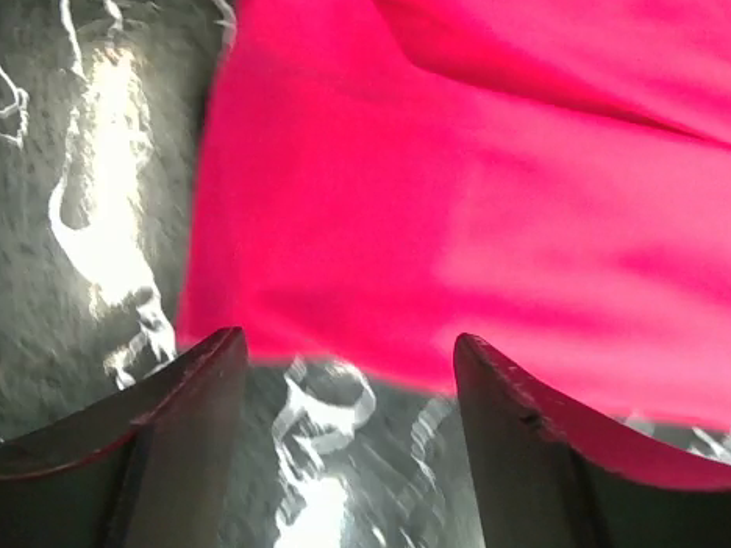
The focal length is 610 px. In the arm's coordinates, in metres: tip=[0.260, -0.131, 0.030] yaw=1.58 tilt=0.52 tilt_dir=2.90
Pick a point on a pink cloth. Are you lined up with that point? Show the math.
Pink cloth: at (539, 122)
Spot straight below the gripper: (339, 316)
Error right in the picture ≈ 0.051 m
Error up in the picture ≈ 0.053 m
Picture right, in the arm's axes = (cos(yaw), sin(yaw)) = (cos(1.58), sin(1.58)) = (-0.009, 1.000)
Picture up, in the arm's axes = (-sin(yaw), cos(yaw)) = (-1.000, -0.009)
Move = error right × picture right + error up × picture up = 0.051 × (-0.009, 1.000) + 0.053 × (-1.000, -0.009) = (-0.053, 0.051) m
Target = tip + move = (0.260, -0.131) + (-0.053, 0.051) = (0.207, -0.080) m
Length of the move = √((-0.053)² + 0.051²) = 0.074 m
Lined up (within 0.02 m)? 0.074 ≥ 0.02, so no
